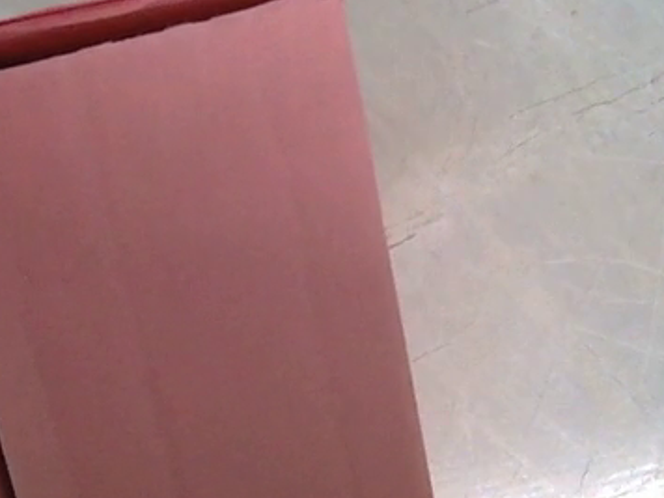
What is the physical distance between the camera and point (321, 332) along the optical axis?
2.61 inches

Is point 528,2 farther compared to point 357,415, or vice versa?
point 528,2

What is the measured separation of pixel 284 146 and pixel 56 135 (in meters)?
0.020

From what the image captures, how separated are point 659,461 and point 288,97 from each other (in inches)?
6.35

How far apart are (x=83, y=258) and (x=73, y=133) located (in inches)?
0.42

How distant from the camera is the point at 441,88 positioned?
17.1 cm

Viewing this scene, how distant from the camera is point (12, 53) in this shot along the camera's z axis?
0.211 ft

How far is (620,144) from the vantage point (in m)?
0.176

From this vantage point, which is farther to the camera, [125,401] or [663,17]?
[663,17]

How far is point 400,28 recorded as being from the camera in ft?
0.554

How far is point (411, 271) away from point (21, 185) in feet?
0.404

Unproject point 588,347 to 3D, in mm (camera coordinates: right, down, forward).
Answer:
(60, 24, 181)

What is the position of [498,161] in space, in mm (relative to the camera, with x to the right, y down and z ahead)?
(38, -20, 174)

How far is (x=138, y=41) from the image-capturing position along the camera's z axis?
62 millimetres

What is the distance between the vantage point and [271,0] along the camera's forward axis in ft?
0.207

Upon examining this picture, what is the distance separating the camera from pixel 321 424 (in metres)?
0.067

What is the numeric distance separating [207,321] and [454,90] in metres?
0.121

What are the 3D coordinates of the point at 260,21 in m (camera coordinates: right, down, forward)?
(-0.006, -0.019, 0.063)

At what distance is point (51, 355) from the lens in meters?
0.062

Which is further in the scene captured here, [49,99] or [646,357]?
[646,357]
